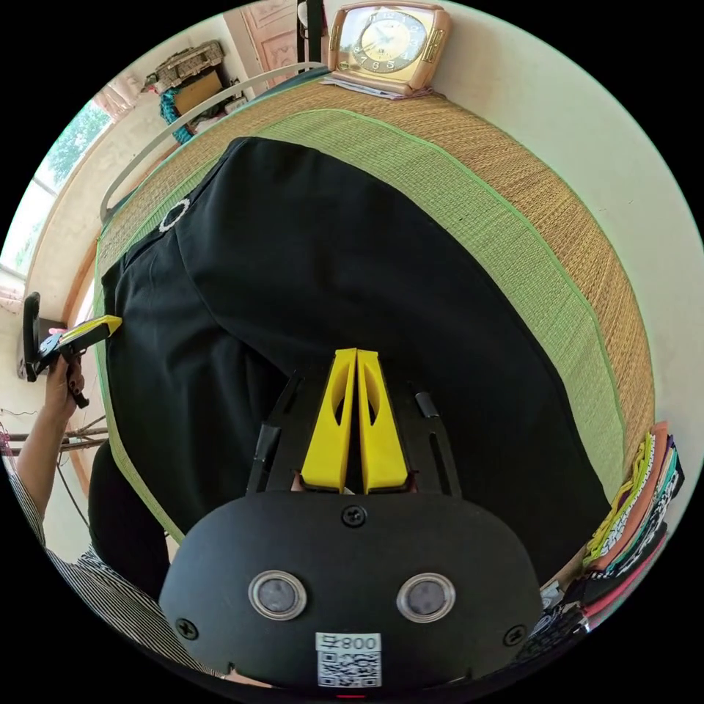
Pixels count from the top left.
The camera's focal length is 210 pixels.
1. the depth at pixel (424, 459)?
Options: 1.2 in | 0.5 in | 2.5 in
2.5 in
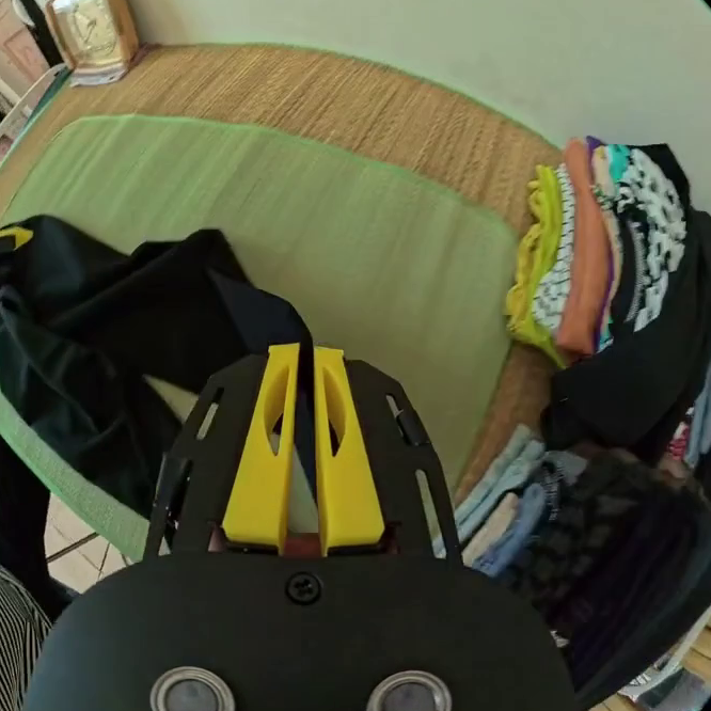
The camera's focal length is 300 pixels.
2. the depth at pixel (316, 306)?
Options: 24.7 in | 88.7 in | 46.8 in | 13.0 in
13.0 in
